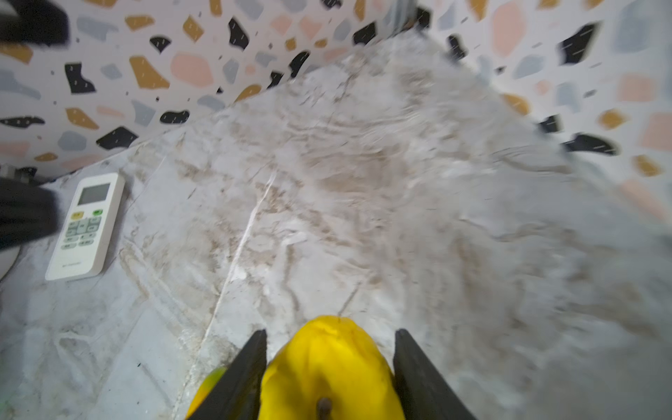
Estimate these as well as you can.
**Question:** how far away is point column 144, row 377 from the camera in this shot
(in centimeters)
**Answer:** 23 cm.

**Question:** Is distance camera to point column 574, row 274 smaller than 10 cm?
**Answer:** No.

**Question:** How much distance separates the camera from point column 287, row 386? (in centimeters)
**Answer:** 8 cm.

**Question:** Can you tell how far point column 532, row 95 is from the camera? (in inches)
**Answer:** 14 in.

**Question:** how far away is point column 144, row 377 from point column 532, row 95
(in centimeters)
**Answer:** 58 cm.

